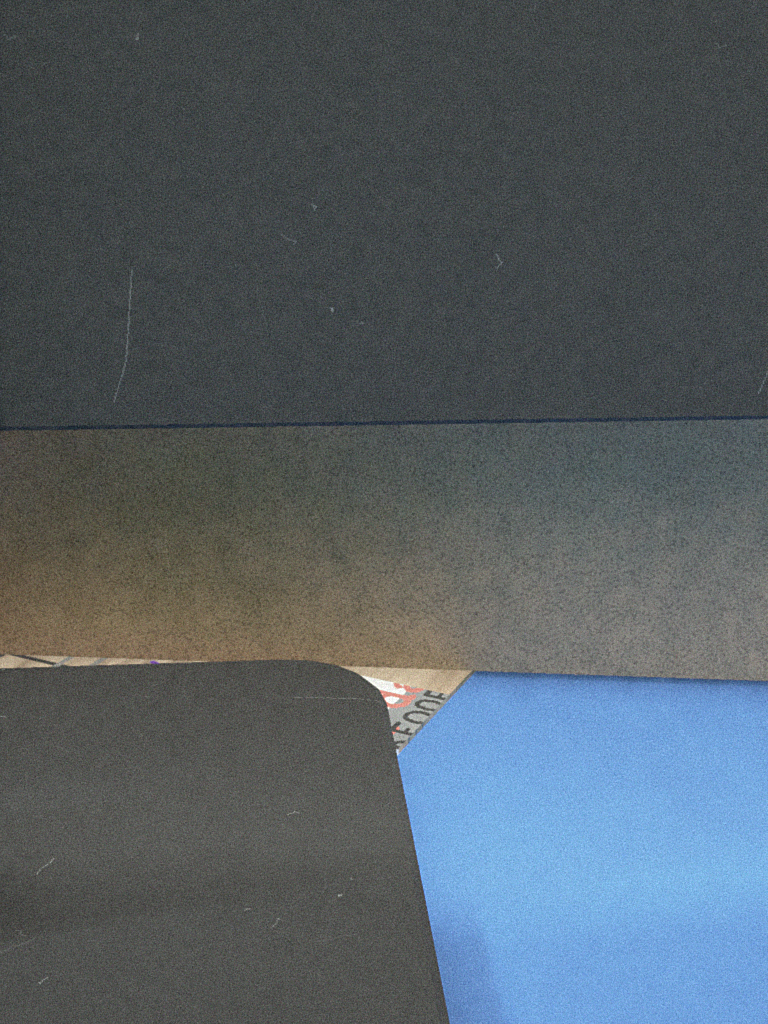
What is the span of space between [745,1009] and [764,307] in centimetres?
12.4

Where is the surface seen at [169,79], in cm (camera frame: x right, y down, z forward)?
(-3.4, -6.9, 19.4)

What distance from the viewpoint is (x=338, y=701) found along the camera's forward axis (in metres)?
0.299

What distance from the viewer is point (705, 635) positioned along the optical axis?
0.332m

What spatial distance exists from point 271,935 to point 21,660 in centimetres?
15.8

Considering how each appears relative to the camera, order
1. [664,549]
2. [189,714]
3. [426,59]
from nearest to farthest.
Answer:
[426,59], [189,714], [664,549]

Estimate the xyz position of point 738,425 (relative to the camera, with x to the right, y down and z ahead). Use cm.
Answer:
(9.1, -2.2, 31.3)

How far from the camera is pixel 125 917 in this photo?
0.218 m

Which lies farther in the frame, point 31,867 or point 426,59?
point 31,867

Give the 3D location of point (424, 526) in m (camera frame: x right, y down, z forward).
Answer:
(0.011, 0.004, 0.327)

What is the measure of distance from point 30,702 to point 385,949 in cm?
12.7

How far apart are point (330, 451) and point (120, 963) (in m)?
0.152

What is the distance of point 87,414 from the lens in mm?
210

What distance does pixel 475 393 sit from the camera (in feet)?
0.705

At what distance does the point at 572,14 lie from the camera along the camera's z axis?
0.197 meters

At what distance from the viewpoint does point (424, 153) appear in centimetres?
20.1

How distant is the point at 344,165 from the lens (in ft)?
0.659

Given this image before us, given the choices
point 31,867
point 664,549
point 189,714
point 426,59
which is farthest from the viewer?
point 664,549

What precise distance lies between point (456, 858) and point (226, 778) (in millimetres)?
52

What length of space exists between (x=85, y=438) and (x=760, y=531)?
18.2 cm

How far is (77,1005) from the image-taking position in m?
0.197

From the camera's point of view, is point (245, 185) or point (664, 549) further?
point (664, 549)
